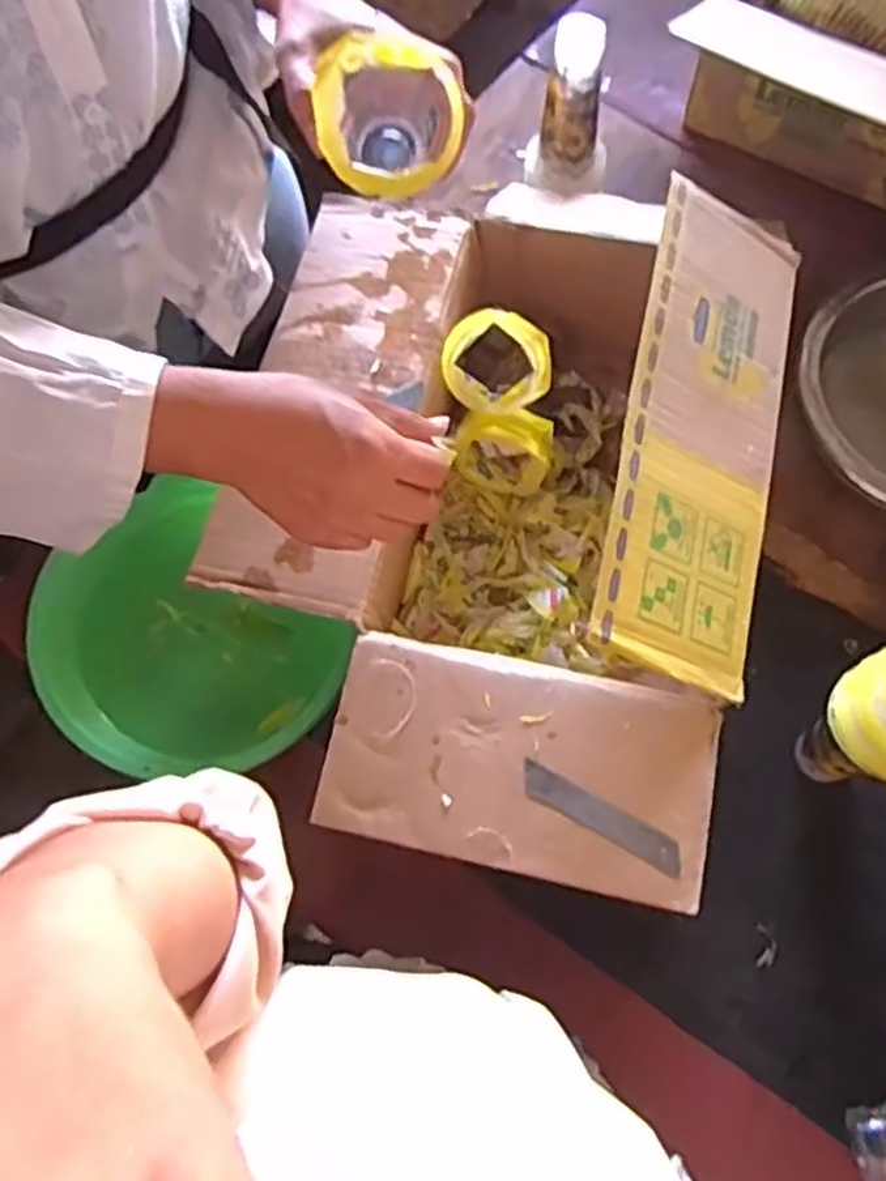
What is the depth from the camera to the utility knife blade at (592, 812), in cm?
49.8
